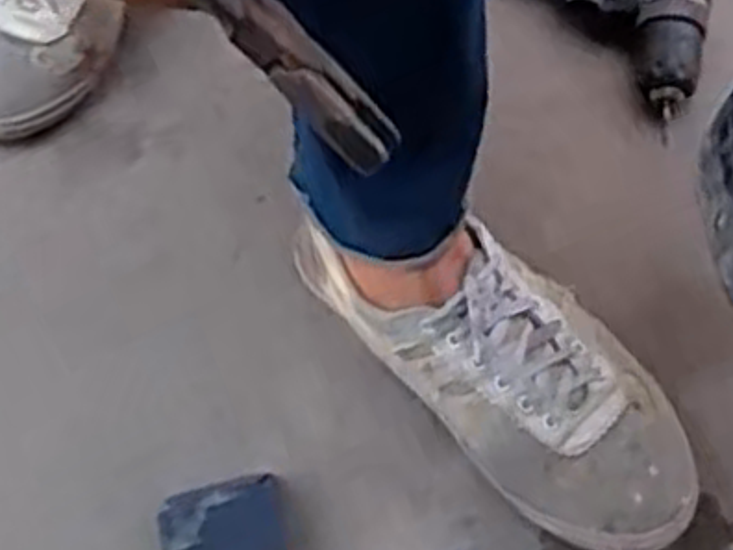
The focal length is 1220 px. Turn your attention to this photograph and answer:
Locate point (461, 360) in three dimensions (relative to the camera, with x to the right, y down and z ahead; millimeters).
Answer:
(49, 43, 614)

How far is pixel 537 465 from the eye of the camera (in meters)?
0.616

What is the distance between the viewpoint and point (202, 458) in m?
0.673

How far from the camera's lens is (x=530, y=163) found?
74.7 centimetres

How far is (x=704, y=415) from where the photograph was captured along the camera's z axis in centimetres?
65.7

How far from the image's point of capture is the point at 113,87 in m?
0.779

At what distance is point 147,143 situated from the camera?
75.6 centimetres

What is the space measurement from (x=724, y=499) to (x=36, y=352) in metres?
0.386

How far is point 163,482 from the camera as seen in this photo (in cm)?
66.6

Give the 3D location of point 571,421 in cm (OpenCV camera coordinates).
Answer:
(10.5, 7.4, 61.6)

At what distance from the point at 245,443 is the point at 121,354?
89mm

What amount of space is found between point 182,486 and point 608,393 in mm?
231

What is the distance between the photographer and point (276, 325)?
71.0 centimetres

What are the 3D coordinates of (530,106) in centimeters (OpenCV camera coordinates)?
(10.5, -10.7, 76.3)

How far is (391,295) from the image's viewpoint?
2.025ft
